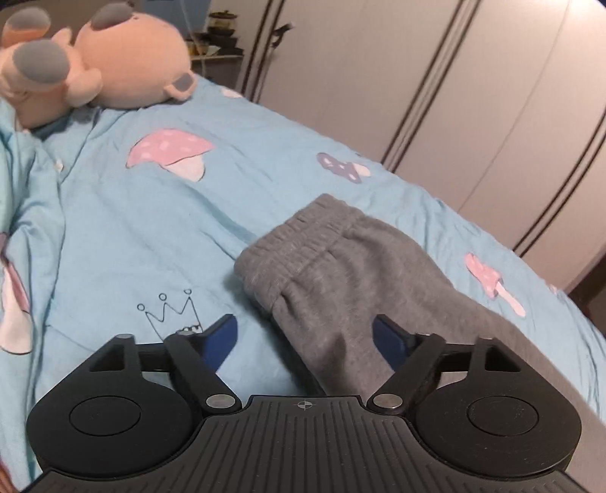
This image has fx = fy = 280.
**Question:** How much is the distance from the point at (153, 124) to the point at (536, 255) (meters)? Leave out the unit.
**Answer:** 1.589

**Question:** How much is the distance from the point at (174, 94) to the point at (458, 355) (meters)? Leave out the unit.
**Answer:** 0.571

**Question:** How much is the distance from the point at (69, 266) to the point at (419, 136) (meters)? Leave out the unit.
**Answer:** 1.258

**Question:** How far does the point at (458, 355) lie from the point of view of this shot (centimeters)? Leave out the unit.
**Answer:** 8.1

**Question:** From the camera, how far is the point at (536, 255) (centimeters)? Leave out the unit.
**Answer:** 106.9

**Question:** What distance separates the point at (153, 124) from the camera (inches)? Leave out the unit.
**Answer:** 15.0

